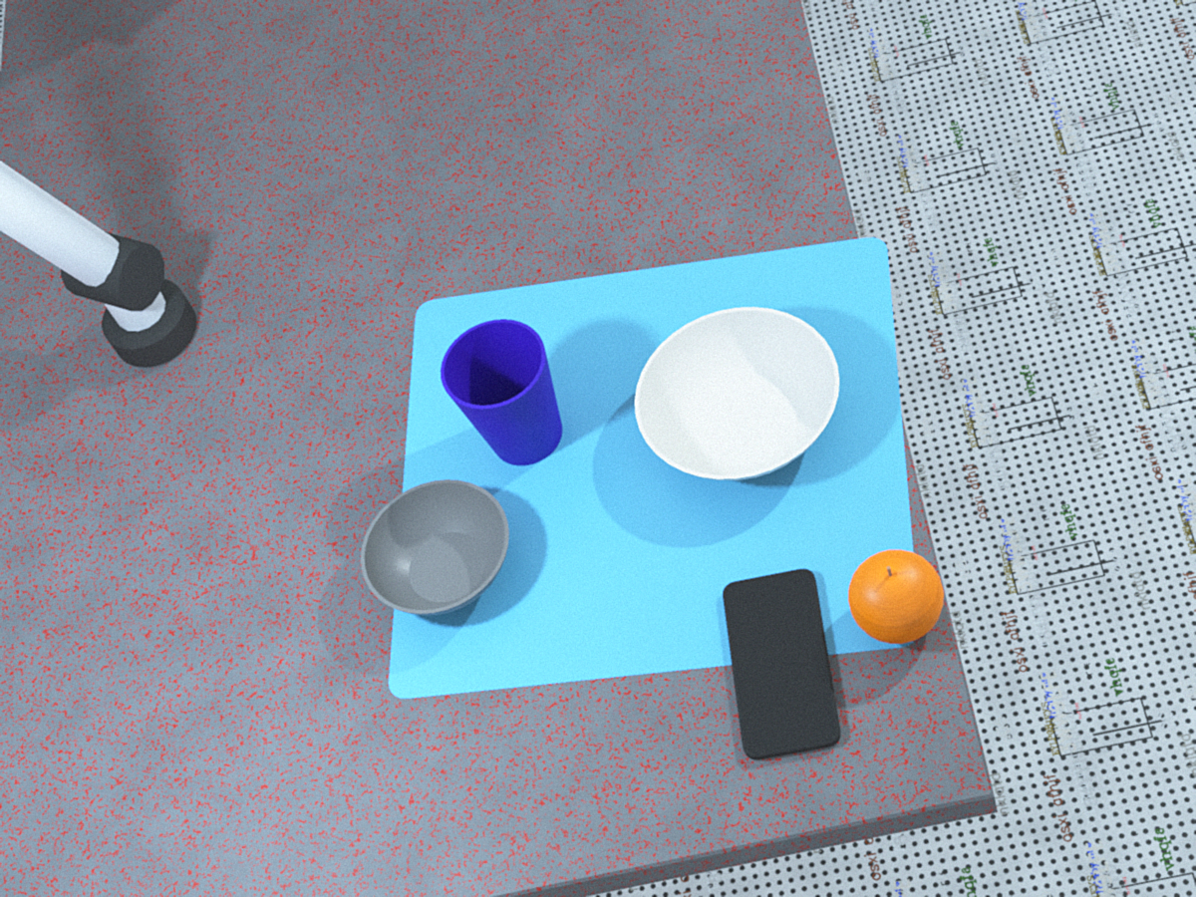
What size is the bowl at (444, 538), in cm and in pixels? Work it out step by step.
Physical size ~ 11.4 cm
Opposite edges: (382, 601), (489, 494)
Apparent size = sqrt((489 - 382)**2 + (601 - 494)**2) = 151 px
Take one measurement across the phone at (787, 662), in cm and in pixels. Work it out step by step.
Physical size ~ 6.8 cm
Opposite edges: (733, 671), (827, 656)
Apparent size = sqrt((827 - 733)**2 + (671 - 656)**2) = 95 px
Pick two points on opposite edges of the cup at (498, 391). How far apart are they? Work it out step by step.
Physical size ~ 11.5 cm
Opposite edges: (483, 321), (515, 465)
Apparent size = sqrt((515 - 483)**2 + (465 - 321)**2) = 148 px
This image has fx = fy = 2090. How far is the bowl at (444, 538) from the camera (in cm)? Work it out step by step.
Depth = focal length * physical size / apparent size = 2090 * 11.4 / 151 = 157.8 cm
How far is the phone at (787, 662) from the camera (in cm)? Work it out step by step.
Depth = focal length * physical size / apparent size = 2090 * 6.8 / 95 = 149.6 cm
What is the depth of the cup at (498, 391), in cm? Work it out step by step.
Depth = focal length * physical size / apparent size = 2090 * 11.5 / 148 = 162.4 cm
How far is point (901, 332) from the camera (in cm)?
276.5
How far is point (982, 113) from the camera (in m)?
2.936
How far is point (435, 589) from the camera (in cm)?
158.7
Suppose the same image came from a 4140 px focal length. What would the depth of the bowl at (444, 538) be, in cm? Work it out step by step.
Depth = focal length * physical size / apparent size = 4140 * 11.4 / 151 = 312.6 cm
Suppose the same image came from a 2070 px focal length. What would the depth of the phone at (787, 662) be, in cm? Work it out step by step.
Depth = focal length * physical size / apparent size = 2070 * 6.8 / 95 = 148.2 cm
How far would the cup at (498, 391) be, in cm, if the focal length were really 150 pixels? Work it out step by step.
Depth = focal length * physical size / apparent size = 150 * 11.5 / 148 = 11.7 cm
